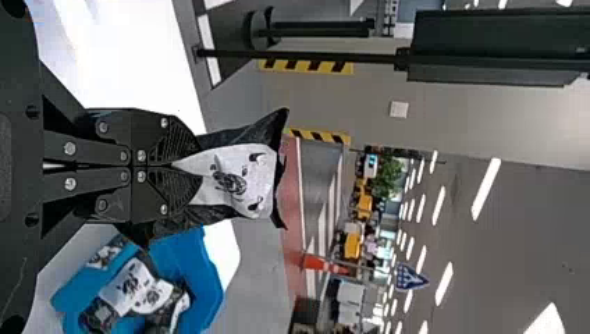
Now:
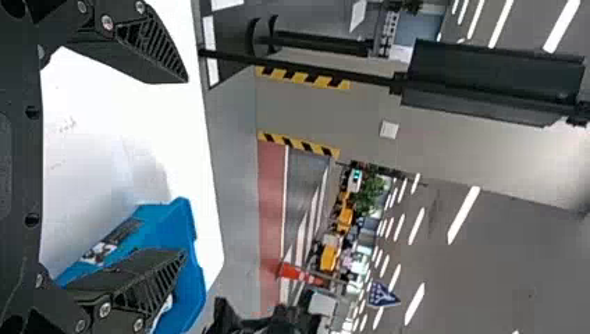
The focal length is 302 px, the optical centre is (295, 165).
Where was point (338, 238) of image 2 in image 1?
[360, 225]
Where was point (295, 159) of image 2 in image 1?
[307, 150]
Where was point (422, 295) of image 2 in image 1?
[451, 275]
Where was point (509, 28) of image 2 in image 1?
out of view
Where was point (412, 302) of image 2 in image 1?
[441, 283]
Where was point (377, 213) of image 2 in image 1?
[398, 196]
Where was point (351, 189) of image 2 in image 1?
[368, 175]
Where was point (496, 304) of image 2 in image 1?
[528, 277]
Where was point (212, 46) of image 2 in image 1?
[210, 45]
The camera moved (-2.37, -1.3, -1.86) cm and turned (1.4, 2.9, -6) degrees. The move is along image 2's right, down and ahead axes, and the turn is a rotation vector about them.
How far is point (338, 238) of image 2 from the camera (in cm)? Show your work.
Match in image 1: (360, 225)
Lens distortion: small
Without the rotation = (360, 225) rotated by (-1.4, -2.9, 6) degrees = (338, 238)
Disparity in x = 338 − 338 = 0 px, too small to triangulate
Estimated depth ≈ 821.5 cm
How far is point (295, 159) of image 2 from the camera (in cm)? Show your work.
Match in image 1: (307, 150)
Lens distortion: small
Without the rotation = (307, 150) rotated by (-1.4, -2.9, 6) degrees = (293, 158)
Disparity in x = 293 − 295 = -2 px, too small to triangulate
Estimated depth ≈ 451.2 cm
